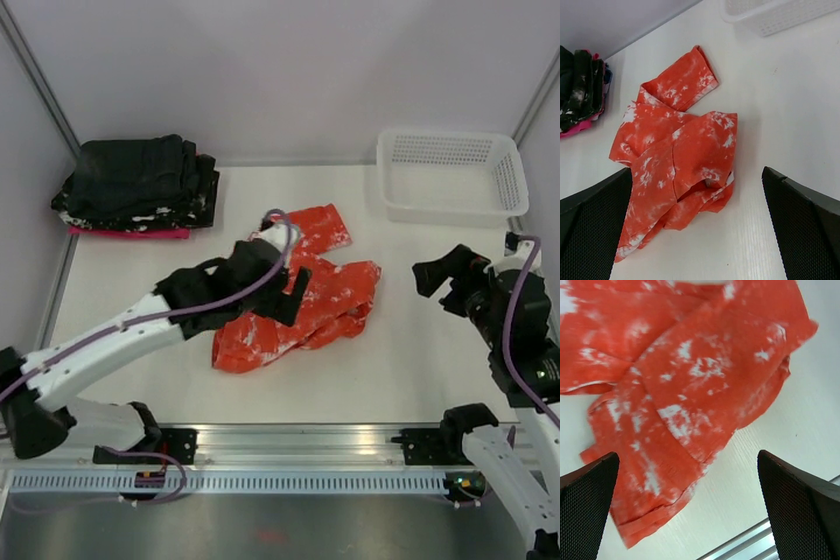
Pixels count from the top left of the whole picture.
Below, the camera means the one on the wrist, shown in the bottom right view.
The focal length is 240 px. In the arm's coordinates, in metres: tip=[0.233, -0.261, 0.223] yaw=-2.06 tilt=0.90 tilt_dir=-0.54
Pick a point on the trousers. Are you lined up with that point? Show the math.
Trousers: pixel (678, 383)
Where the gripper would land if lowered vertically: (680, 444)
Error right in the picture ≈ -0.002 m
Error up in the picture ≈ 0.070 m
Picture right, in the arm's axes = (cos(yaw), sin(yaw)) = (cos(-2.06), sin(-2.06)) = (-0.470, -0.883)
Picture up, in the arm's axes = (-sin(yaw), cos(yaw)) = (0.883, -0.470)
Move = error right × picture right + error up × picture up = -0.002 × (-0.470, -0.883) + 0.070 × (0.883, -0.470) = (0.063, -0.031) m
Target = tip + move = (0.233, -0.261) + (0.063, -0.031) = (0.296, -0.292) m
Length of the move = √(0.063² + (-0.031)²) = 0.070 m
Lined up (within 0.02 m)? 0.070 ≥ 0.02, so no
